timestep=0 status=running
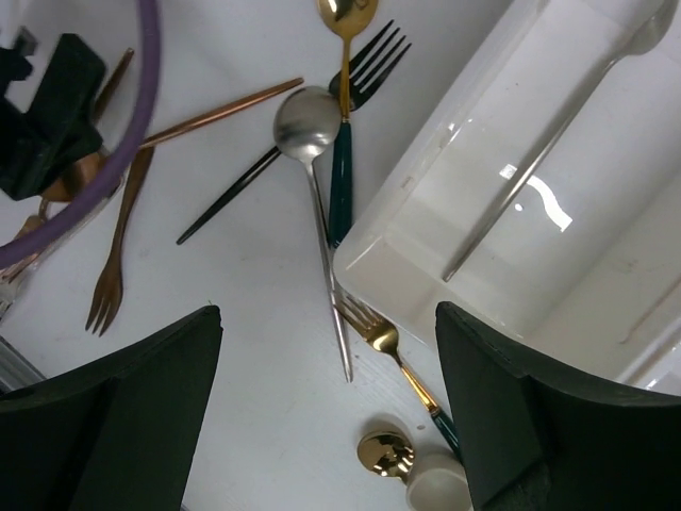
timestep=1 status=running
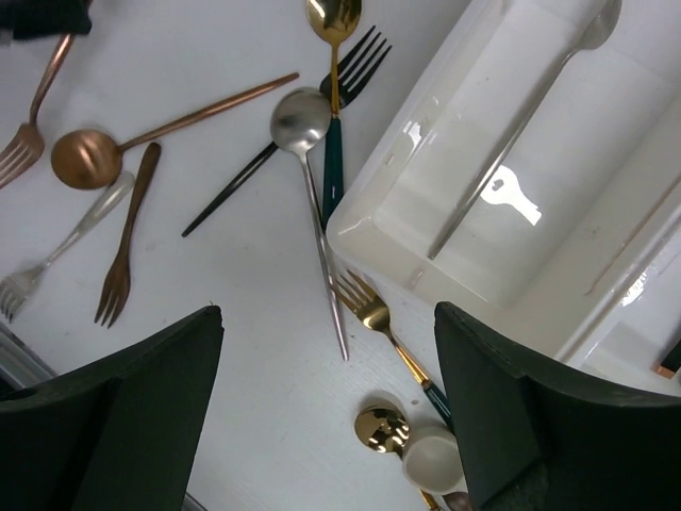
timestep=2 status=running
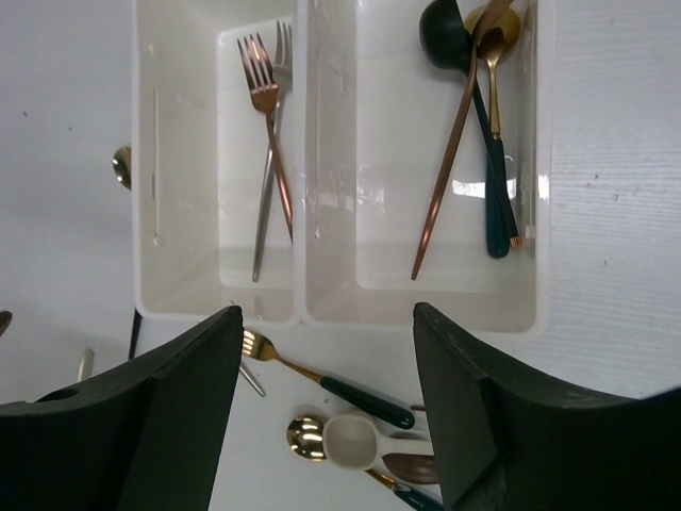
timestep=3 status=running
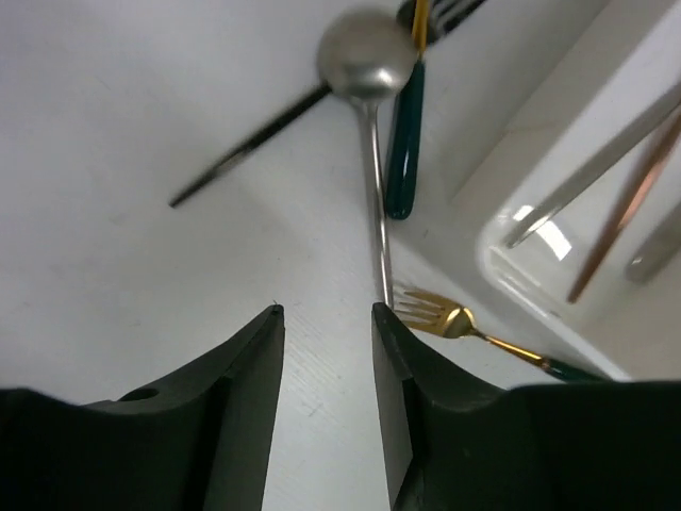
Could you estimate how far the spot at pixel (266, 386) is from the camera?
roughly 11.2cm
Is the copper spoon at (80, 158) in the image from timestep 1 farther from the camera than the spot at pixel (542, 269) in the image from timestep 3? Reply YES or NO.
YES
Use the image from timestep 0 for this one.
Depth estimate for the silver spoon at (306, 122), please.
roughly 27.5cm
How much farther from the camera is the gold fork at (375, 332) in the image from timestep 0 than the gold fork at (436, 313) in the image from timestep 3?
4.5cm
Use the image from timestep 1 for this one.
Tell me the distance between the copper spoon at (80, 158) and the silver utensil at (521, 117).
roughly 33.5cm
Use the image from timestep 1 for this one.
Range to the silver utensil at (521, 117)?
roughly 28.5cm
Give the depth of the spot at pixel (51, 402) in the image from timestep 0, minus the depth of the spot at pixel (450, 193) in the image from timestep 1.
-23.2cm
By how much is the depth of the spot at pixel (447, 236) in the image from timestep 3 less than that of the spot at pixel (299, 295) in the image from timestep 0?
6.5cm
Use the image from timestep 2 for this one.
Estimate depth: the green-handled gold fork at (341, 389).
roughly 35.0cm
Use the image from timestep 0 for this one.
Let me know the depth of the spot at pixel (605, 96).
roughly 24.6cm
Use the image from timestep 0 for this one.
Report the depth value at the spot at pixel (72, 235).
roughly 34.2cm
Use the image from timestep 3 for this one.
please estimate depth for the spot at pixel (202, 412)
roughly 6.4cm
